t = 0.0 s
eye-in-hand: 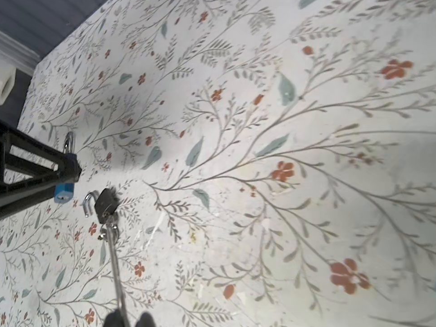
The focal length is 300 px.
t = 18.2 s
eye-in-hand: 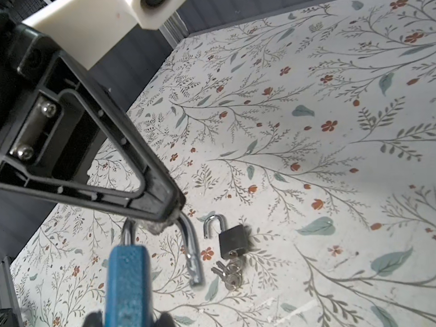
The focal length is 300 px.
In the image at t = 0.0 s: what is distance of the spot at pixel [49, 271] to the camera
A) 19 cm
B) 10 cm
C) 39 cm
C) 39 cm
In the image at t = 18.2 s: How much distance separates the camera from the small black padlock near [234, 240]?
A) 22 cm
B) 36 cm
B) 36 cm
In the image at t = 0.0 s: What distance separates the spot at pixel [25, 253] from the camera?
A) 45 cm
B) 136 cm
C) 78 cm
A) 45 cm
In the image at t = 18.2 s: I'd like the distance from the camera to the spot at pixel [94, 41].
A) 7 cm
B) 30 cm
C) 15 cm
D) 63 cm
C) 15 cm
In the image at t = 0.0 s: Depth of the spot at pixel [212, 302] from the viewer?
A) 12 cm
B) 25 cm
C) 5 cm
B) 25 cm
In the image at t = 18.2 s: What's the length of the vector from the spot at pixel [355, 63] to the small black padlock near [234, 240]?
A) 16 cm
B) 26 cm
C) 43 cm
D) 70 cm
B) 26 cm
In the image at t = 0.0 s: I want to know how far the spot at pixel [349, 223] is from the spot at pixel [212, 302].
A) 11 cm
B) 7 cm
A) 11 cm
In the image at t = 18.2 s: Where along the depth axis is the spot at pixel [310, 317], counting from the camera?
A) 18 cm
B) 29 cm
B) 29 cm
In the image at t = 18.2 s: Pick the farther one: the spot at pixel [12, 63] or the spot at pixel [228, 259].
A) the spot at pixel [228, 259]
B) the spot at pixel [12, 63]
A) the spot at pixel [228, 259]
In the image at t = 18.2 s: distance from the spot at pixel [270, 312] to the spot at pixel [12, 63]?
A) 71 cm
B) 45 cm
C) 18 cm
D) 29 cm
D) 29 cm
